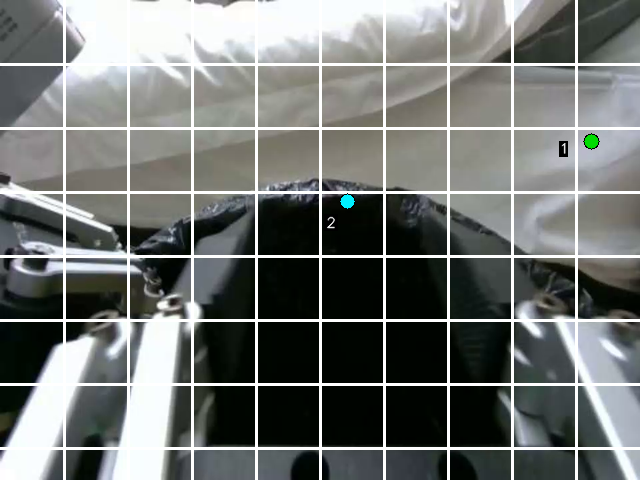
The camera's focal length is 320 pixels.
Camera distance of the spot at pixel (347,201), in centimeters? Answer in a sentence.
The spot at pixel (347,201) is at a depth of 14.8 cm.
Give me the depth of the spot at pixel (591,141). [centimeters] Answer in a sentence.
The picture puts the spot at pixel (591,141) at a depth of 44.4 cm.
